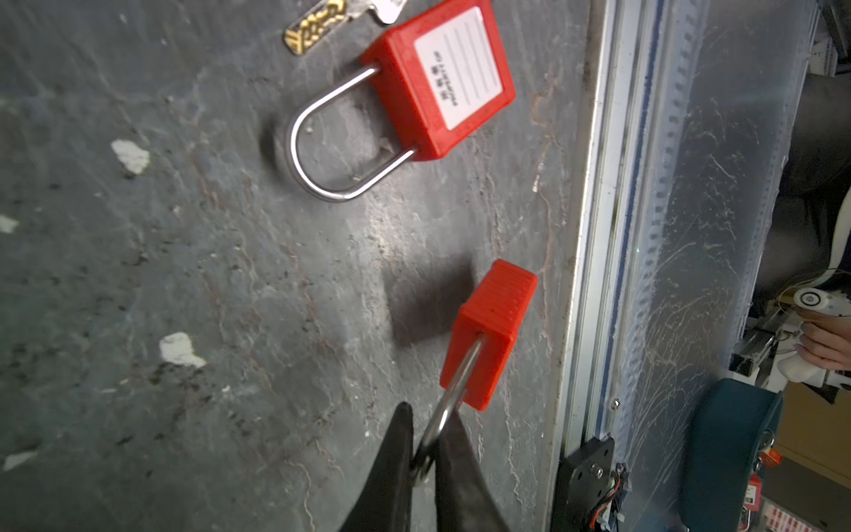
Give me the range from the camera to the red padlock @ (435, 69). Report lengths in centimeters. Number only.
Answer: 9.6
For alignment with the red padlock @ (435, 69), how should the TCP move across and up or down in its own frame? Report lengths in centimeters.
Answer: right: 0.5, up: 9.4
